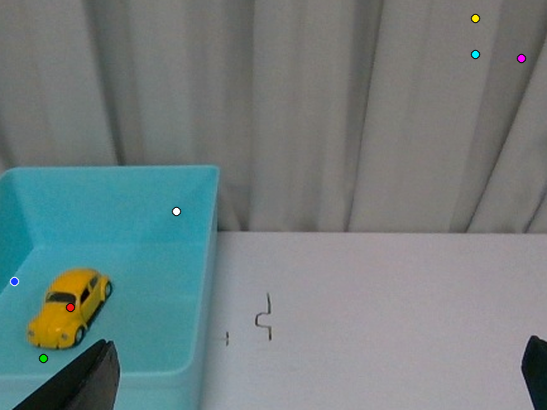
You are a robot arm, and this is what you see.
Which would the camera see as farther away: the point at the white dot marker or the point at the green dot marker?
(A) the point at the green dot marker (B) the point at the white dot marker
(B)
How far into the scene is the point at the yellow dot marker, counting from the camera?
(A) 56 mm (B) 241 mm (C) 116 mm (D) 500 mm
(D)
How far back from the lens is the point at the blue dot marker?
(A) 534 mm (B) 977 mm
(A)
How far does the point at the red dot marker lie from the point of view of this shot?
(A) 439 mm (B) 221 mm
(A)
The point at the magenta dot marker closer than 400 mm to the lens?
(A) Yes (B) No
(B)
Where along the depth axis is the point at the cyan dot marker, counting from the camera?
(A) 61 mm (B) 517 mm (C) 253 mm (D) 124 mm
(B)
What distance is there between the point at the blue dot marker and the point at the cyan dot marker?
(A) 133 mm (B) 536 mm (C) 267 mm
(B)
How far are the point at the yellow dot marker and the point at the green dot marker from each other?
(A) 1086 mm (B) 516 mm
(B)
